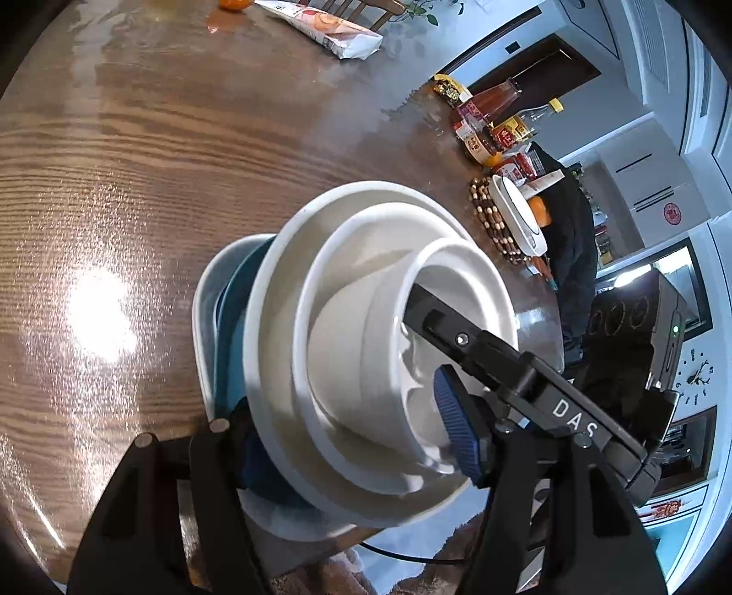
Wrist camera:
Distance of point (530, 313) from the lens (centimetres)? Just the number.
41.2
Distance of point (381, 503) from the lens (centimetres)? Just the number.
8.9
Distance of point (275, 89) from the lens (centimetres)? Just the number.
20.4
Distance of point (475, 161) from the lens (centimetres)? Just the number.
47.1
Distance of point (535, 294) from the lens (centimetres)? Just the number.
46.6
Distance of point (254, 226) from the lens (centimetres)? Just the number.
15.4
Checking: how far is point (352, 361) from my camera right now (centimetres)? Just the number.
9.4
